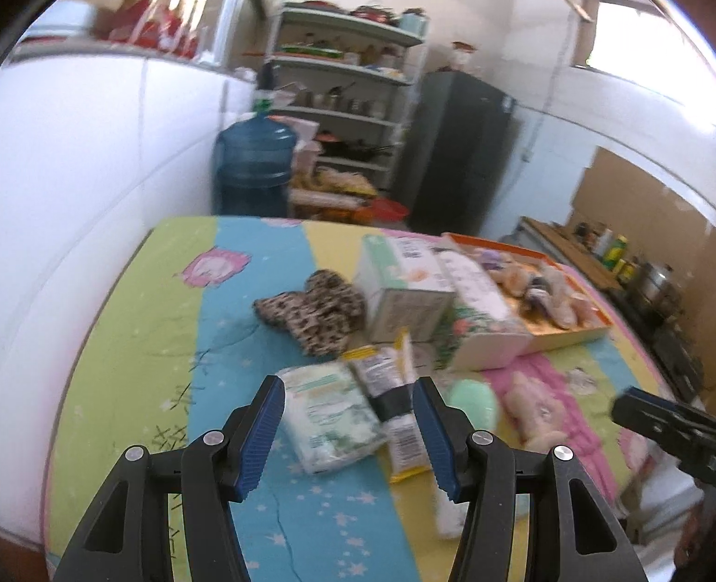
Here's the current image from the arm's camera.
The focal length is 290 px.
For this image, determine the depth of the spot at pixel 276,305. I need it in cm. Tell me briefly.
About 23.1 centimeters from the camera.
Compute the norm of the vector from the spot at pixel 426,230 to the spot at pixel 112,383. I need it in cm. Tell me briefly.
That's roughly 223.3 centimeters.
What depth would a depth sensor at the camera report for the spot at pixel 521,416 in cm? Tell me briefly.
The camera is 19.8 centimeters from the spot at pixel 521,416.
